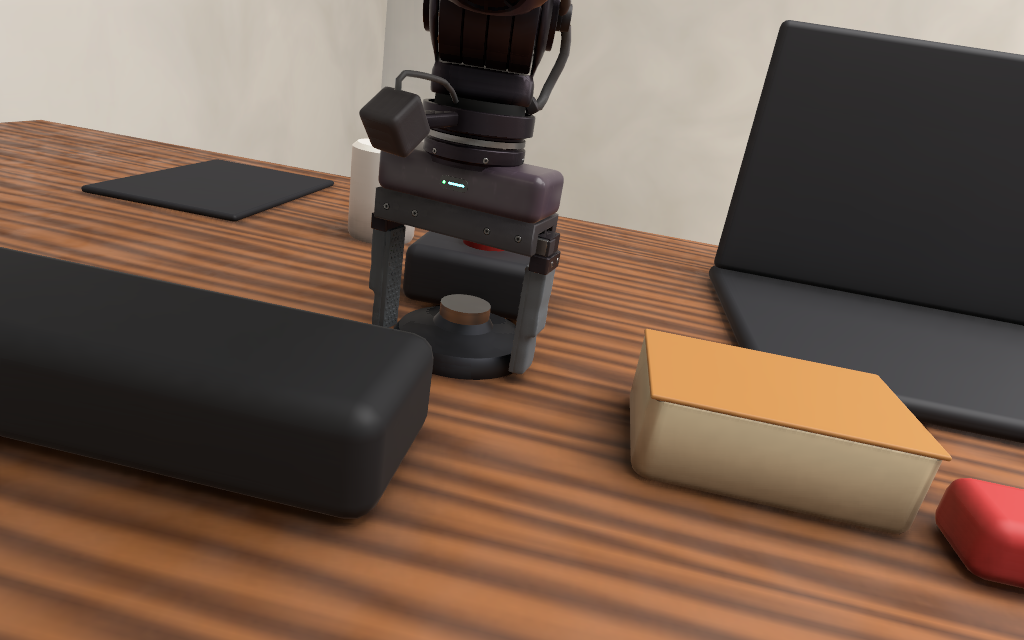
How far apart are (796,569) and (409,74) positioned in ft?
0.999

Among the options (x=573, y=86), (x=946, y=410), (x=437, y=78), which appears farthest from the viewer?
(x=573, y=86)

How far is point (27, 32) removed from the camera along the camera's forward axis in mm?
1109

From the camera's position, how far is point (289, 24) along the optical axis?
6.378 ft

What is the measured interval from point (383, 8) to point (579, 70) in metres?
0.853

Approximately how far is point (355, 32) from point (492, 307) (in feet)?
7.384

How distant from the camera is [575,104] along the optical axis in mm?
2774

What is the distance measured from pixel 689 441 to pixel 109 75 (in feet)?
4.753

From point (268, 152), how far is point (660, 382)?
191.0cm

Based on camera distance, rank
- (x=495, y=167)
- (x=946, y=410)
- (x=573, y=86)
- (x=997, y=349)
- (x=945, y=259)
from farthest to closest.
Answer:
(x=573, y=86) > (x=945, y=259) > (x=997, y=349) > (x=946, y=410) > (x=495, y=167)

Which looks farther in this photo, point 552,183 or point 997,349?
point 997,349

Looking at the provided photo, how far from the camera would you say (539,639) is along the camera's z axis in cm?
24.3

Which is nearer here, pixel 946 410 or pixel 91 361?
pixel 91 361

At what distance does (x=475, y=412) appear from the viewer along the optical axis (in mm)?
389

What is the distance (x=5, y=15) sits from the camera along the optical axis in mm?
1065

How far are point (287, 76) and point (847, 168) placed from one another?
1.799 m

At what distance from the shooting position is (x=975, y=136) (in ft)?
2.082

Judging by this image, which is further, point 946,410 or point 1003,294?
point 1003,294

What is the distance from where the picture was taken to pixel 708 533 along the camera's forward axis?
31.6 centimetres

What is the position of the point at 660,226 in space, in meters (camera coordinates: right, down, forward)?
(0.675, -0.425, 2.898)

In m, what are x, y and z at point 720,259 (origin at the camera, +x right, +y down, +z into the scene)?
(0.235, -0.068, 0.719)

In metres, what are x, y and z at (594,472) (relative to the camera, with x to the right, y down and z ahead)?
(0.045, 0.084, 0.350)

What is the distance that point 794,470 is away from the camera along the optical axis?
33.1cm
